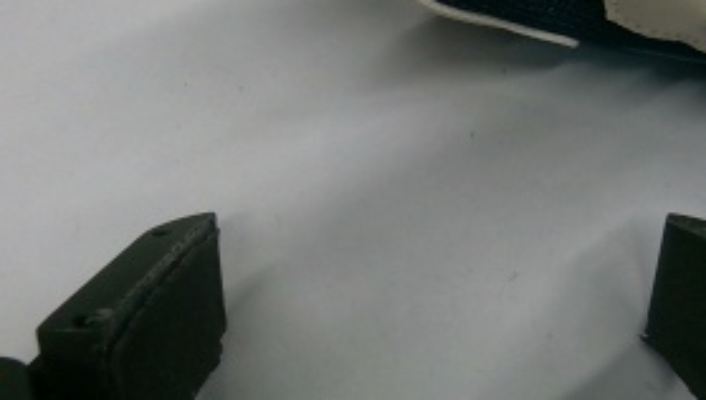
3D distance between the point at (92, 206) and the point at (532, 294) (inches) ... 3.7
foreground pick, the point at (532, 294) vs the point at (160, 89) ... point at (532, 294)
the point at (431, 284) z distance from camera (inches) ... 4.2
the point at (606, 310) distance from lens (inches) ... 3.9
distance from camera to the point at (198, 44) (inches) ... 5.7
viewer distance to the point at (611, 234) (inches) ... 4.1
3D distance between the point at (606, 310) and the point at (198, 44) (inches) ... 4.5
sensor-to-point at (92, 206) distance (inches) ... 4.8
